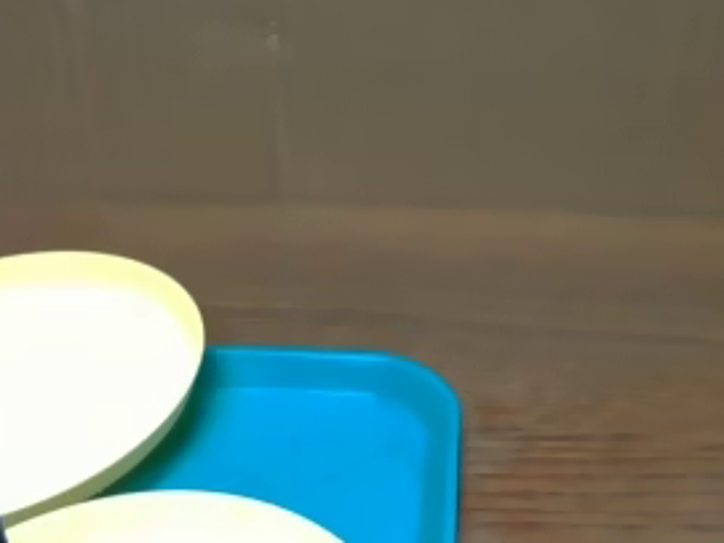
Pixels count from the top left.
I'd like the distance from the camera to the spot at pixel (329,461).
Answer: 38.5 cm
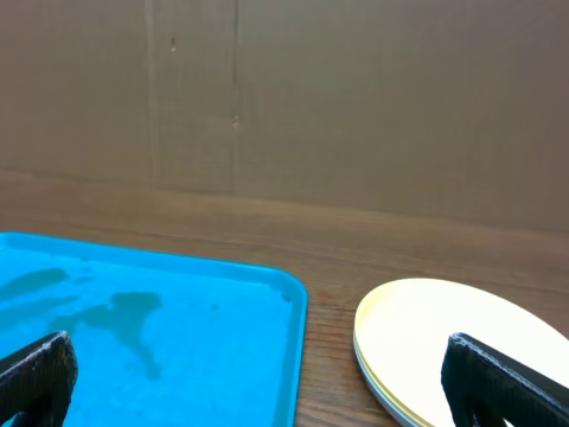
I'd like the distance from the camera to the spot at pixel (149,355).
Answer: 31.9 cm
